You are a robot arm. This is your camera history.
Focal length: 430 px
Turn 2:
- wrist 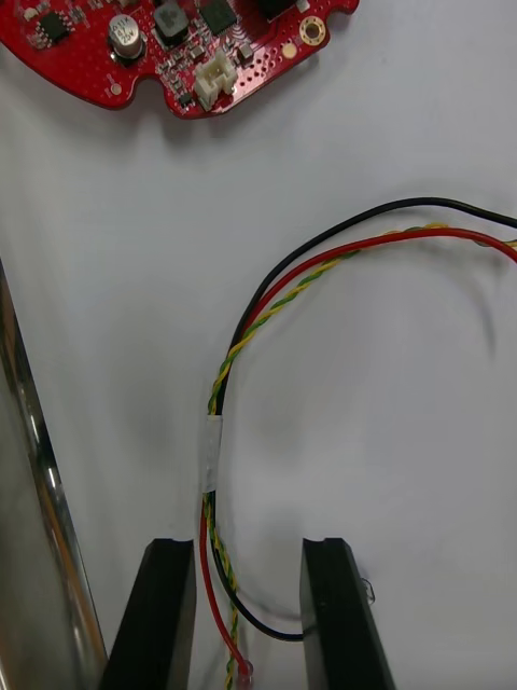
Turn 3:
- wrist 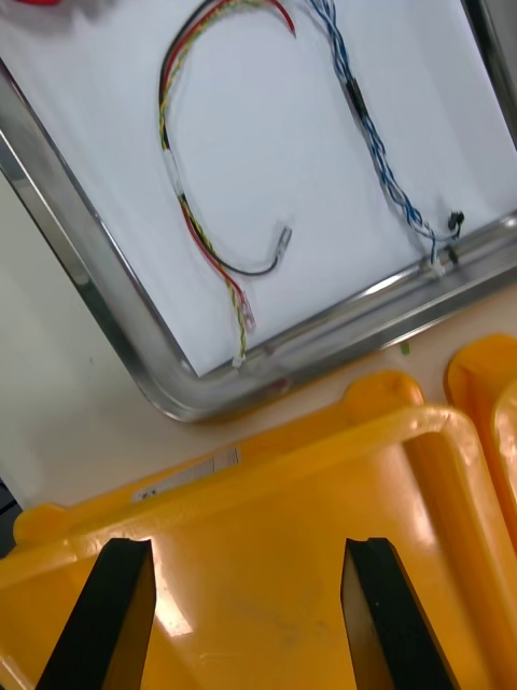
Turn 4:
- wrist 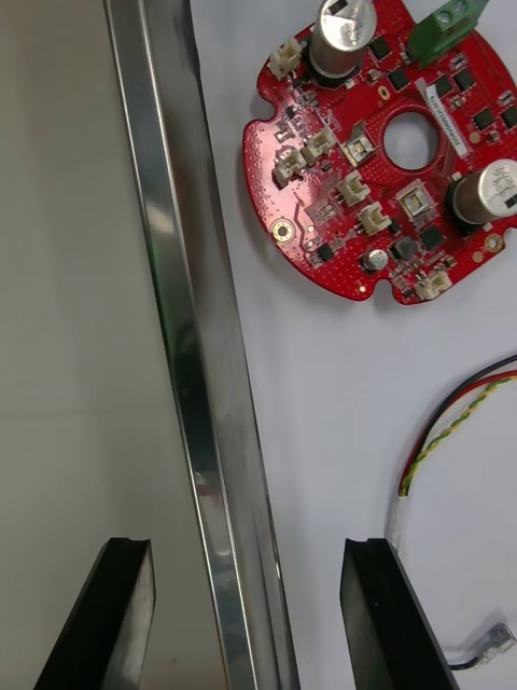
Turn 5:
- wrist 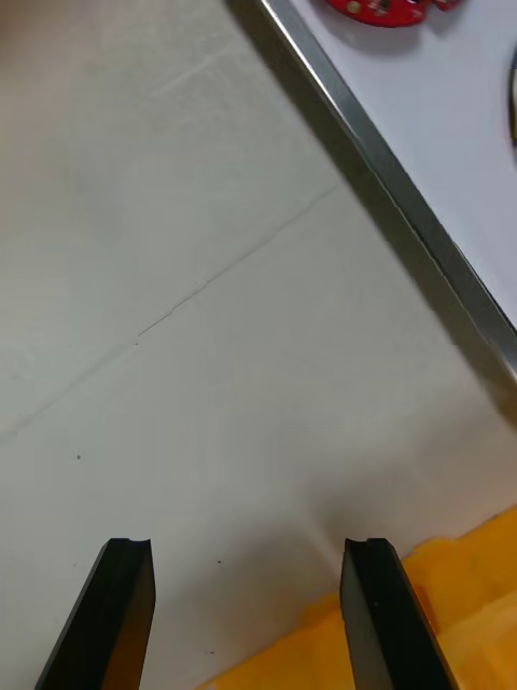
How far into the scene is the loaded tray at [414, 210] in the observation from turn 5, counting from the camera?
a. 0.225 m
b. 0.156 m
a

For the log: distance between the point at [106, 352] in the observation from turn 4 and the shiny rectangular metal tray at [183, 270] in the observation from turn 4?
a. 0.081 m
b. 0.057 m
b

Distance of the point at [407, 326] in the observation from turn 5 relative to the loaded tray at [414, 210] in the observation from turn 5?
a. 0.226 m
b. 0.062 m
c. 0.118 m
b

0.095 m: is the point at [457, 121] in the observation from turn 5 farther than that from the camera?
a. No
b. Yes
b

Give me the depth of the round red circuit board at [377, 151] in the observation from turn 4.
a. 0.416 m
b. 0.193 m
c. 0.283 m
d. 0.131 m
d

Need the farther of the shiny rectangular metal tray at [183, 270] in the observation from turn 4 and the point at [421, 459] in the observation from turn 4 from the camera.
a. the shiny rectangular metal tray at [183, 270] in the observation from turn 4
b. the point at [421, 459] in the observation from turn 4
b

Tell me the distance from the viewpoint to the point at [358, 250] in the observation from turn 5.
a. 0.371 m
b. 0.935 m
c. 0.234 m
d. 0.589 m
c

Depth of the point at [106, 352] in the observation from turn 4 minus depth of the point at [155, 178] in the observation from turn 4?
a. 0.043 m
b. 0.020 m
a

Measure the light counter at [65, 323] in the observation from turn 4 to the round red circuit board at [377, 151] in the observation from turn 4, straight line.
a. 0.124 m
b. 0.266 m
a

